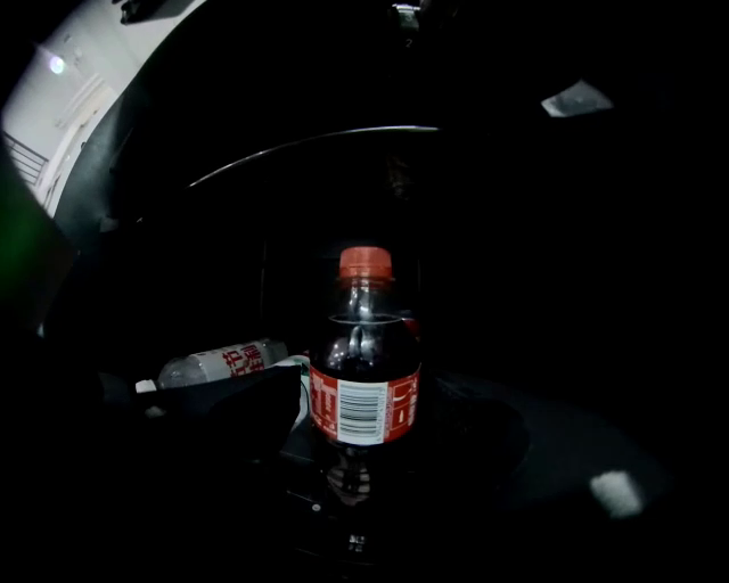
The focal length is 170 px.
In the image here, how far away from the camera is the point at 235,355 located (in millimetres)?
181

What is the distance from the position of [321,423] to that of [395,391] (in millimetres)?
39

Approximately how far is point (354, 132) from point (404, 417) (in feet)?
0.445

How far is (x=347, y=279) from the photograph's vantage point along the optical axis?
9.2 cm

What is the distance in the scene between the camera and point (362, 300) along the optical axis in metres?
0.088

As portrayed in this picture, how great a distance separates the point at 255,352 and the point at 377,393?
0.220m

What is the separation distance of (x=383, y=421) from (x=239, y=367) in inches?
7.84

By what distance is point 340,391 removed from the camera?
0.216 ft

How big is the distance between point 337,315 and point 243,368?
0.645 ft

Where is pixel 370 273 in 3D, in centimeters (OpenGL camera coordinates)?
(0.5, 0.6, -8.9)

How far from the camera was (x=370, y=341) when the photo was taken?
0.215 feet

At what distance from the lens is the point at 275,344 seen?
10.05 inches

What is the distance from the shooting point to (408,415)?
0.067 m

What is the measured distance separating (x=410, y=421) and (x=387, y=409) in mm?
15

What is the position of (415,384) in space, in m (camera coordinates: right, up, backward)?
(0.024, -0.044, -0.068)

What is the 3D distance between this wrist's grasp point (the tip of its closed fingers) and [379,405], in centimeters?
4.1

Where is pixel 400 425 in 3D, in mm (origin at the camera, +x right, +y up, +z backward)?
(19, -68, -69)

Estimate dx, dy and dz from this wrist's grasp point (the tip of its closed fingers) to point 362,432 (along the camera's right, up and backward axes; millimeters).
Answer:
(8, -8, 48)

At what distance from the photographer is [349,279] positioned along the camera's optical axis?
0.301ft

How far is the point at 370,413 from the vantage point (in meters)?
0.066
